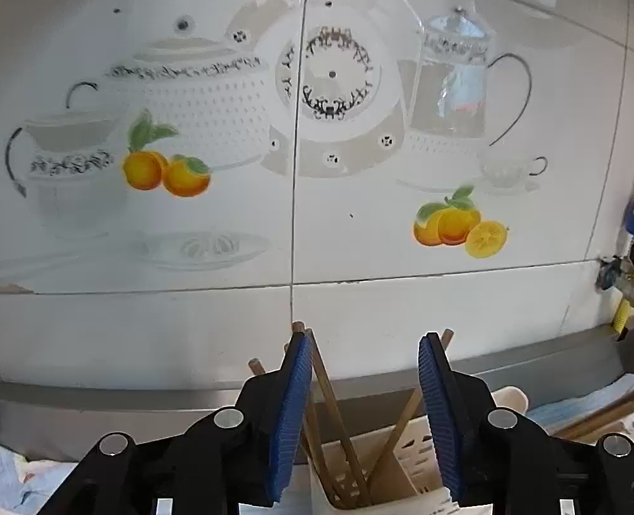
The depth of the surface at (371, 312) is 34 centimeters.
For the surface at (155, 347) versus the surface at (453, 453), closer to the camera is the surface at (453, 453).
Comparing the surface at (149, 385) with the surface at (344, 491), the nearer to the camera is the surface at (344, 491).
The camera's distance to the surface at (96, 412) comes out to 31 centimeters.
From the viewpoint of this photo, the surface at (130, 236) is 27 centimeters away.
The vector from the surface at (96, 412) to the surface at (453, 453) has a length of 35 centimeters.
